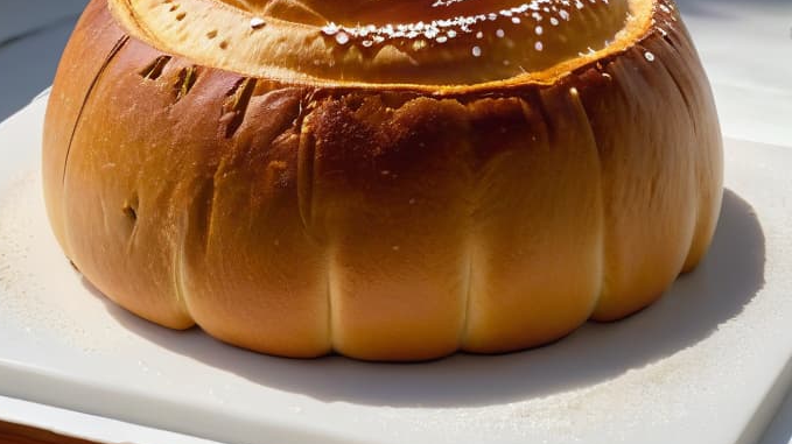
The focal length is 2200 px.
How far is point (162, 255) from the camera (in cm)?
64.2
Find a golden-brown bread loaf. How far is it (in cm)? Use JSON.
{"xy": [383, 119], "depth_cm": 62.1}
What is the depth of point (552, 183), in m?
0.626
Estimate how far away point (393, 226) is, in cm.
62.0
